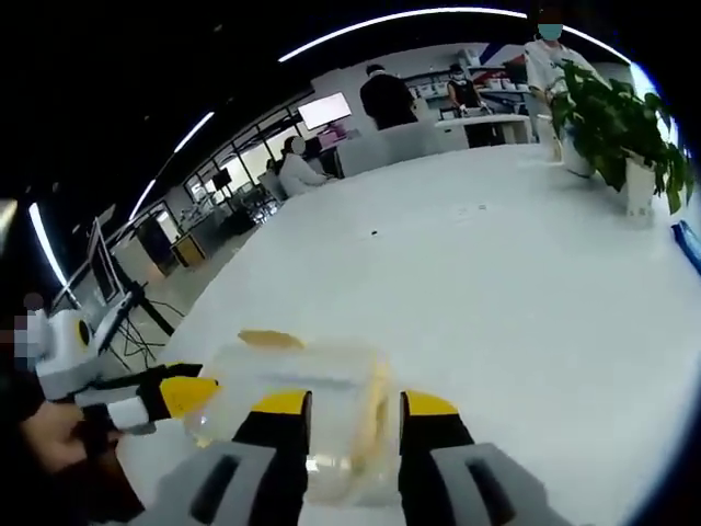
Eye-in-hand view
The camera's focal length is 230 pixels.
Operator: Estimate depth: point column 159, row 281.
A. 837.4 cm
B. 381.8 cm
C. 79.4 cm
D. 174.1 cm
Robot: B
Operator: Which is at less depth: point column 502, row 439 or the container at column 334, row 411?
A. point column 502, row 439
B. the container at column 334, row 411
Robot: A
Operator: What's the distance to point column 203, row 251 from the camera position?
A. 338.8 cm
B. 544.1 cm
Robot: A
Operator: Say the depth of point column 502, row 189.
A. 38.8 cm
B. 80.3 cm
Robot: A
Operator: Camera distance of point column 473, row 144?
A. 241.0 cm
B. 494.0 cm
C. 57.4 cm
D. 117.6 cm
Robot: A
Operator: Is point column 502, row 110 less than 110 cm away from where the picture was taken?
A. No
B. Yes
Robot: A
